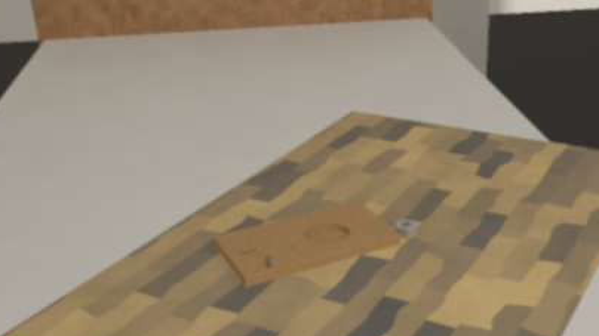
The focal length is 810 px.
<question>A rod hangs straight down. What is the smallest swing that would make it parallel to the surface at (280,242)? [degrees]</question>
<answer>90</answer>
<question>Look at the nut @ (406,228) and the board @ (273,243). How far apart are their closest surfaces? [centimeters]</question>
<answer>0.4</answer>
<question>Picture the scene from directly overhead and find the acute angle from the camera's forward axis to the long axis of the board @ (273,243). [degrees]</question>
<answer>68</answer>
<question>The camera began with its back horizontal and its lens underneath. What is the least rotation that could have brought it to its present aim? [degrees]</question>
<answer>67</answer>
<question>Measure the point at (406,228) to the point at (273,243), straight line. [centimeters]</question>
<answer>12.9</answer>
